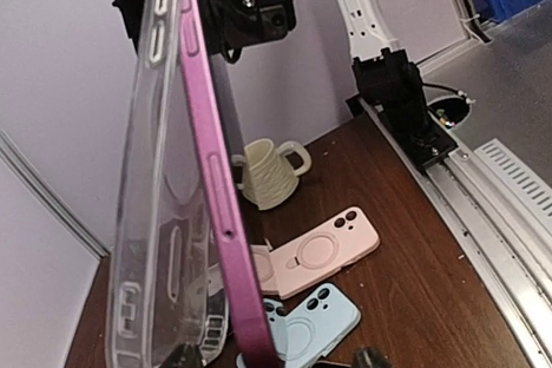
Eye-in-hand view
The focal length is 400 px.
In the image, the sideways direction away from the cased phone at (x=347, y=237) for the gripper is left.
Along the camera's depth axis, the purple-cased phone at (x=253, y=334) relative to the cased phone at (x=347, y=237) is closer.
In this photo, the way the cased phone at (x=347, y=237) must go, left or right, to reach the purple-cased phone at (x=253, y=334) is left.
